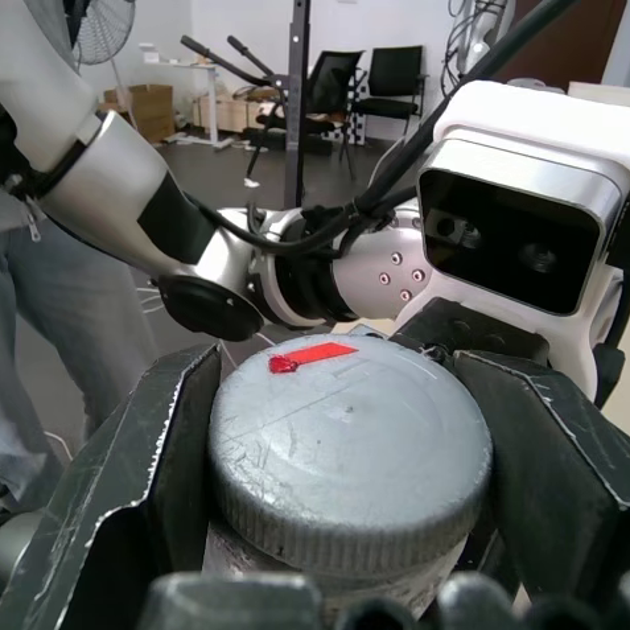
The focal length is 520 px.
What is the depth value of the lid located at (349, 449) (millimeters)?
76 mm.
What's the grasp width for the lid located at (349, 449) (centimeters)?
4.5 cm.
